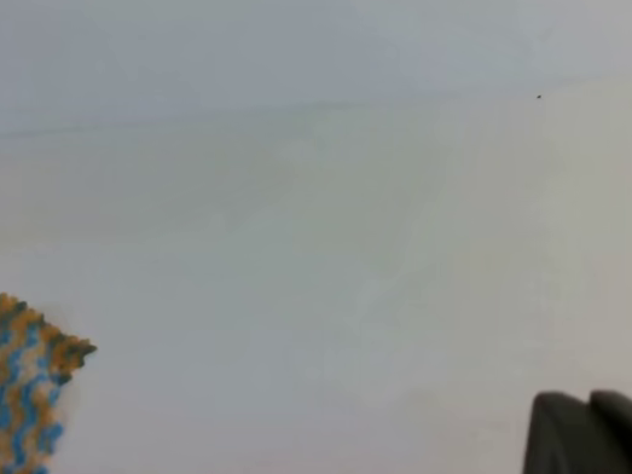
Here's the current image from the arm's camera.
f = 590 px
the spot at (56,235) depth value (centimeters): 39.5
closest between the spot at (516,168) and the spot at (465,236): spot at (465,236)
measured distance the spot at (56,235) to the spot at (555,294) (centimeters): 31.7
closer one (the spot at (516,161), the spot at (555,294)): spot at (555,294)
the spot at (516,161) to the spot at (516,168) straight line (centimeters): 1.1
